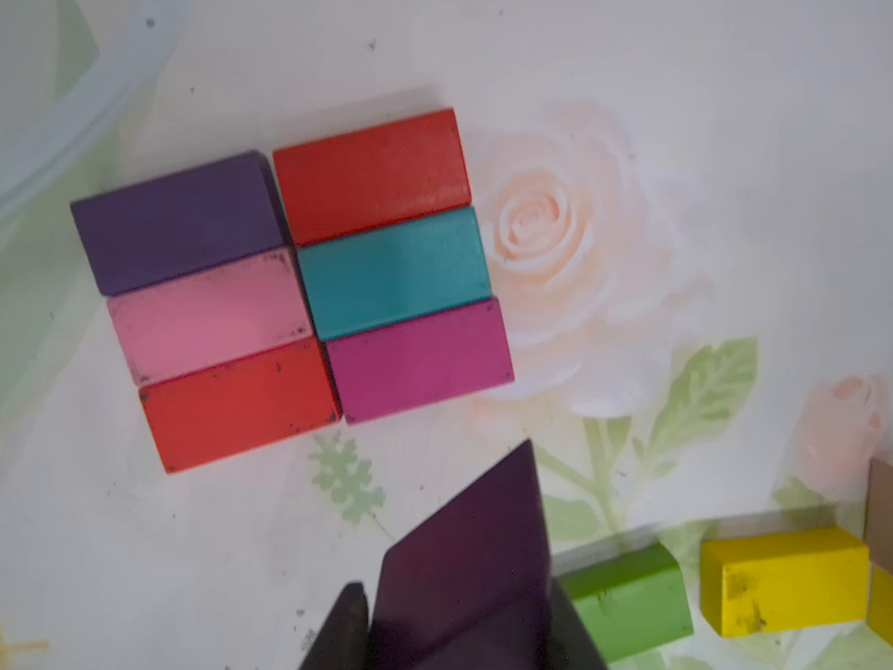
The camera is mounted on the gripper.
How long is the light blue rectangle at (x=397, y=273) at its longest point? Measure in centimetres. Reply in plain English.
It comes to about 6.1 cm.
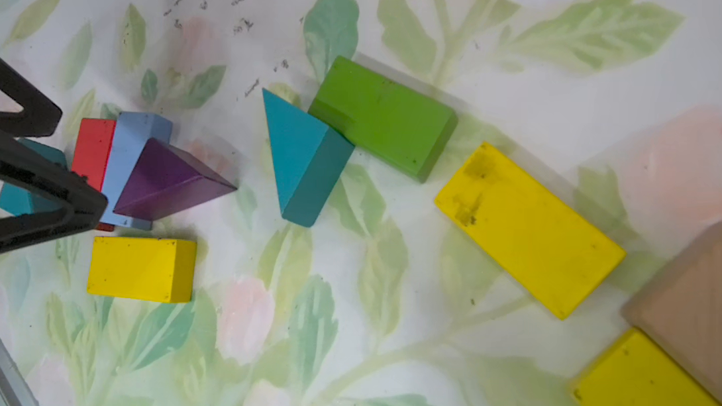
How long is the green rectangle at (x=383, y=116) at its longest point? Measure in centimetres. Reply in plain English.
It comes to about 6.0 cm.
